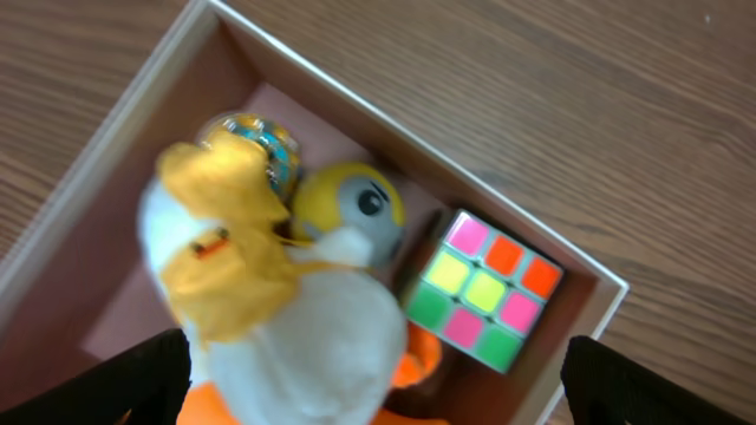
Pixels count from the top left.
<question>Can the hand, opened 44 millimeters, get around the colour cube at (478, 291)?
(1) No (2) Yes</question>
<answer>1</answer>
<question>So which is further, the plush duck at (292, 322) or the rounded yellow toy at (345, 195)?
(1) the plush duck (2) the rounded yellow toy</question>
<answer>2</answer>
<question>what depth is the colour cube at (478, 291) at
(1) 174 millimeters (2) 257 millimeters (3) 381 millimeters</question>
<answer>1</answer>
